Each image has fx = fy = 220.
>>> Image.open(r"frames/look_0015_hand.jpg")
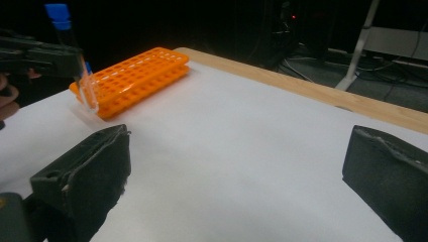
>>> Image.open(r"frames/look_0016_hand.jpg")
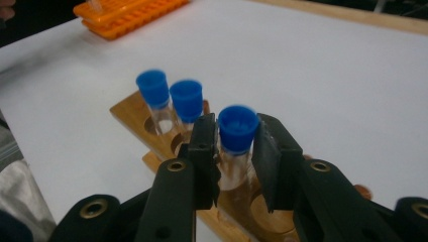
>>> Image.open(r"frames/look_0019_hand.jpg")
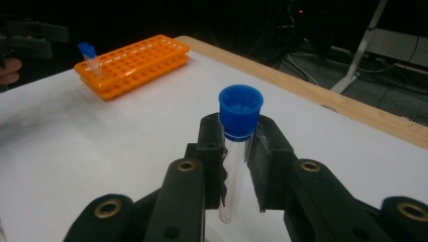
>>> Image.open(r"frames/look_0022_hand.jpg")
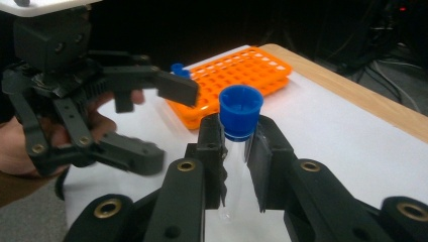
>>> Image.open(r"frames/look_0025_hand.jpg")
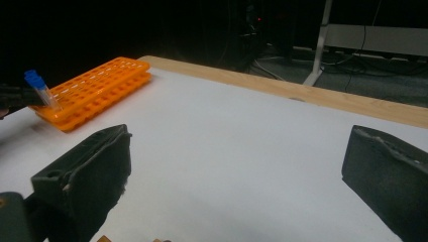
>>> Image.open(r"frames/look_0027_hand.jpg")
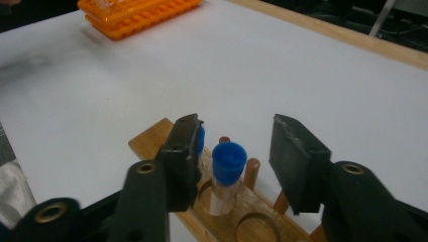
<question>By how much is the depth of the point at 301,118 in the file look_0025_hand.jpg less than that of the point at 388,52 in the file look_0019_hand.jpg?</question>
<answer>3.3 feet</answer>
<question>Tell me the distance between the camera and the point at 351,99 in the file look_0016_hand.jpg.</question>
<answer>0.9 feet</answer>
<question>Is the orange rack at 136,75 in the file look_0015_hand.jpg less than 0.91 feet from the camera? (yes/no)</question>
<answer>no</answer>
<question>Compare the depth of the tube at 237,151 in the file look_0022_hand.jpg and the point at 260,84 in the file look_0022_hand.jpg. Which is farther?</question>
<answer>the point at 260,84 in the file look_0022_hand.jpg</answer>
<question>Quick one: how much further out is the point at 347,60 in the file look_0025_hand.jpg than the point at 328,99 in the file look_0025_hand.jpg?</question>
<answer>4.5 feet</answer>
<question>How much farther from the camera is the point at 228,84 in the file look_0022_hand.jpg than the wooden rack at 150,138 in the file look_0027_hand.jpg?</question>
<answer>0.8 feet</answer>
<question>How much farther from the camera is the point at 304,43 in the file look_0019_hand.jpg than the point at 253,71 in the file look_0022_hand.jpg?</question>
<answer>5.5 feet</answer>
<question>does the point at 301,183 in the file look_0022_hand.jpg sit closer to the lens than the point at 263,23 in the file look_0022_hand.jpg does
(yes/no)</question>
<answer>yes</answer>
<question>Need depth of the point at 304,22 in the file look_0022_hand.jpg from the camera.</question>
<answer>4.6 feet</answer>
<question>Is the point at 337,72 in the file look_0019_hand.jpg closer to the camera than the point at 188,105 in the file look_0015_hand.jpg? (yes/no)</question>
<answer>no</answer>
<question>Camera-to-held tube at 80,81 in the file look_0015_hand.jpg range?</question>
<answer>0.8 feet</answer>
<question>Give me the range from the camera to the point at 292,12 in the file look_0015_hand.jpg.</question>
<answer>6.2 feet</answer>
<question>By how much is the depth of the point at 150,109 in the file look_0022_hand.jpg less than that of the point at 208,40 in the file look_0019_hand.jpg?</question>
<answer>4.2 feet</answer>
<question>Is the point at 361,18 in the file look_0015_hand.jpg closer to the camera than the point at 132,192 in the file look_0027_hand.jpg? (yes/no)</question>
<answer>no</answer>
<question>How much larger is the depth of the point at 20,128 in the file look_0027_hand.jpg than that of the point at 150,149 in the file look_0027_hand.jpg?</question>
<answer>0.4 feet</answer>
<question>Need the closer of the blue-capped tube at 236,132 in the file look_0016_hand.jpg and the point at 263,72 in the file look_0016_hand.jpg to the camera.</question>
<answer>the blue-capped tube at 236,132 in the file look_0016_hand.jpg</answer>
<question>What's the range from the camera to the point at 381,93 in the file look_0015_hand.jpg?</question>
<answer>4.8 feet</answer>
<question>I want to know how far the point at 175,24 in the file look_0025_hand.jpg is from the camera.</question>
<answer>5.2 feet</answer>
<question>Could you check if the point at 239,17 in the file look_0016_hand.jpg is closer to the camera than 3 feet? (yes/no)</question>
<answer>yes</answer>
